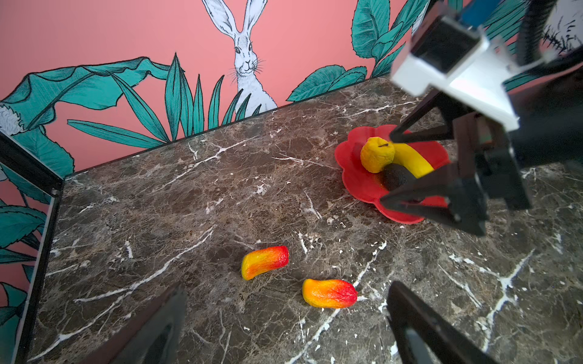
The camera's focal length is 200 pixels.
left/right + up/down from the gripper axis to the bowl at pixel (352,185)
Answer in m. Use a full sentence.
To center the bowl at pixel (352,185) on the tool axis, the gripper moves 0.141 meters right and 0.119 meters down.
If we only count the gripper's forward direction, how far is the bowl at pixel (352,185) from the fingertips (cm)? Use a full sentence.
Along where the gripper points, the separation between its tips and the bowl at pixel (352,185) is 31.0 centimeters.
